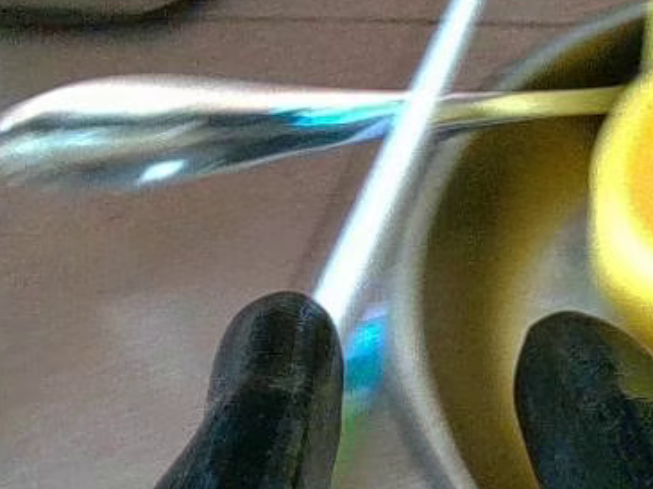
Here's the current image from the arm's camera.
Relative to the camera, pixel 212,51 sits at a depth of 251 millimetres.
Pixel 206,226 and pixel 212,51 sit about 79 millimetres from each other.
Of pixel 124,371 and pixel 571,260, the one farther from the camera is pixel 124,371.
